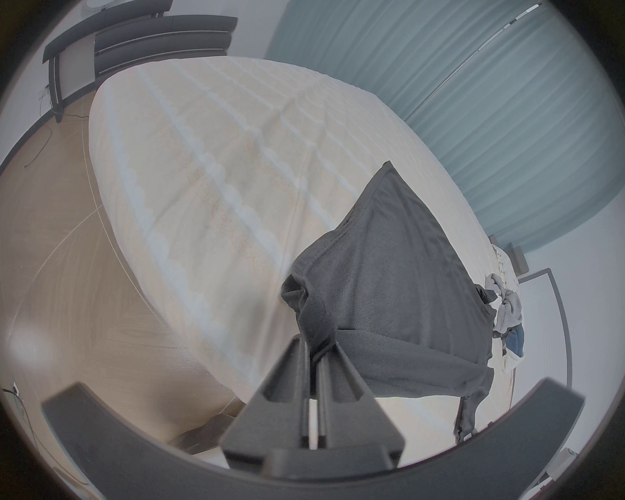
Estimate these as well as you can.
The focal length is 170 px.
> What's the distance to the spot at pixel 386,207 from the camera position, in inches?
9.5 inches
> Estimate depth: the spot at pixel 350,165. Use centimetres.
25.1 centimetres
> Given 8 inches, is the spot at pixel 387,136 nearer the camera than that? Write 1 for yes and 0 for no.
0
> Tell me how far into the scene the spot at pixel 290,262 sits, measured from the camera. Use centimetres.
14.4 centimetres
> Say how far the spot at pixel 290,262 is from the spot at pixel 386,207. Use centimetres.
18.1 centimetres
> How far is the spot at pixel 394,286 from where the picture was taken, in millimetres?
179 millimetres
